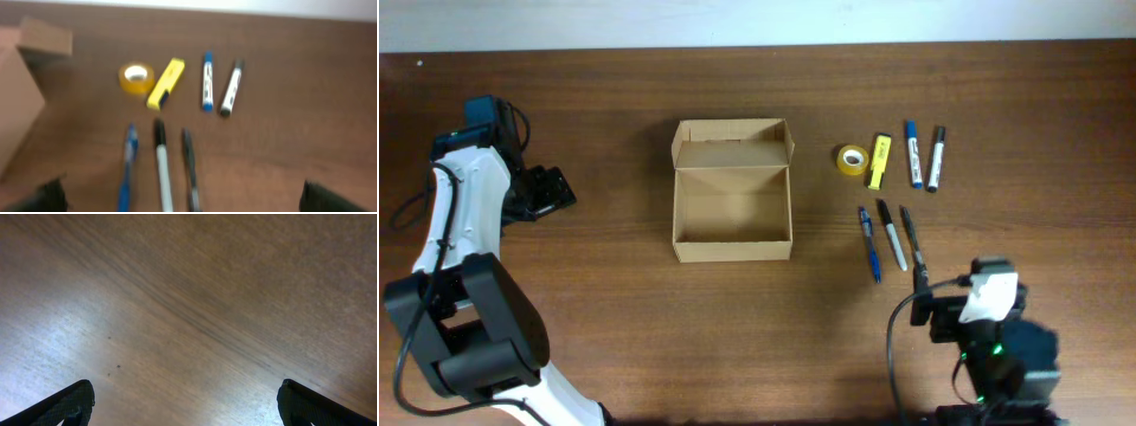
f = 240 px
Query: How far does the camera sit from the point at (331, 200)?
Result: 0.077 m
Query: How long would a straight line from the point at (213, 42) to the point at (221, 38) be?
Result: 0.023 m
Query: Tell me how far into the scene the point at (330, 26) sits, measured from the camera.
Result: 0.566 m
Query: Next, the distance between the point at (99, 143) and the point at (374, 98).
Result: 0.443 m
Query: From the camera's point of view, is the point at (213, 42) or the point at (99, 143) farther away?
Result: the point at (213, 42)
Query: quick check: the point at (374, 98) or the point at (242, 167) closer to cam?
Result: the point at (242, 167)
